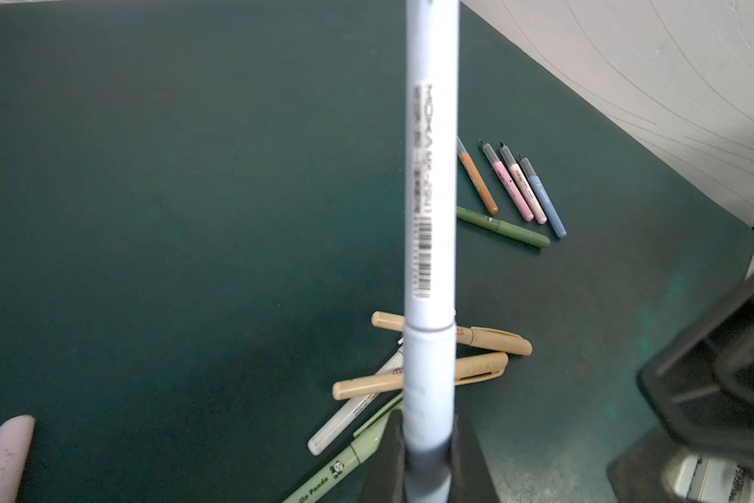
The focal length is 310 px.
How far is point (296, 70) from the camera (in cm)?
38.8
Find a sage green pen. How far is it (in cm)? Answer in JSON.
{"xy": [493, 224], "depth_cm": 32.5}
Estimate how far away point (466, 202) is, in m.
0.348
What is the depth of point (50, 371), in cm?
18.6
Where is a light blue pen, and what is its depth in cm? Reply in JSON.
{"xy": [545, 203], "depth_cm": 36.5}
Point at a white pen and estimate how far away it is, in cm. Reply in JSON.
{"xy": [351, 410], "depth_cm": 20.6}
